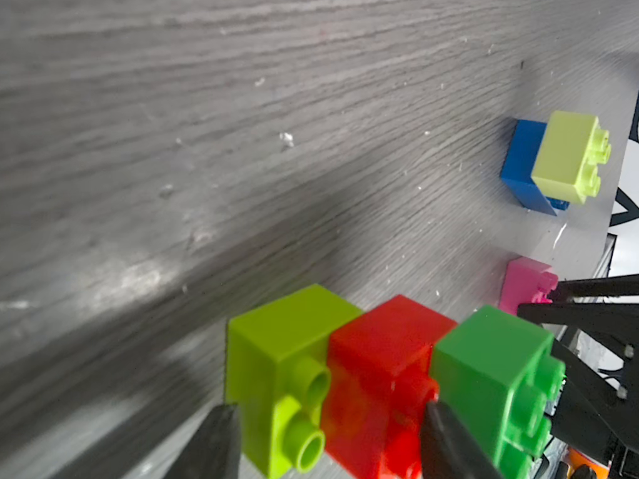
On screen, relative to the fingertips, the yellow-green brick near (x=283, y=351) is higher.
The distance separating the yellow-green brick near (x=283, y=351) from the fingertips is 2.1 cm.
